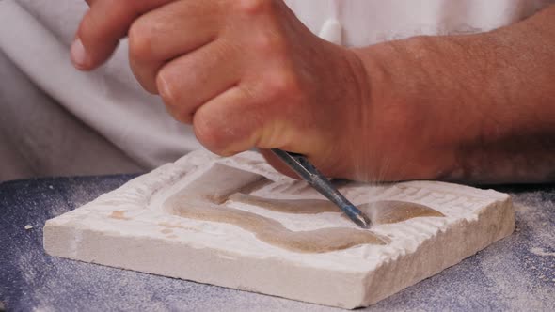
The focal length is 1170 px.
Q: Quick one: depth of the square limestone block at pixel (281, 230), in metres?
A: Roughly 0.573 m.
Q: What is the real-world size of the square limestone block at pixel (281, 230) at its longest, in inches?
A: Around 9.1 in long.
